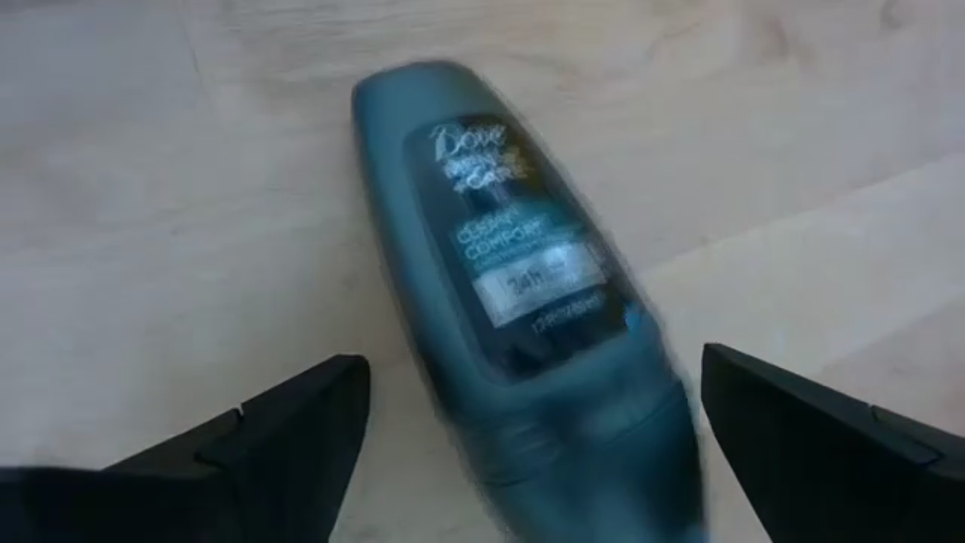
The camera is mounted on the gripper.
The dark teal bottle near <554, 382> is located 3.2 cm from the end effector's fingertips.
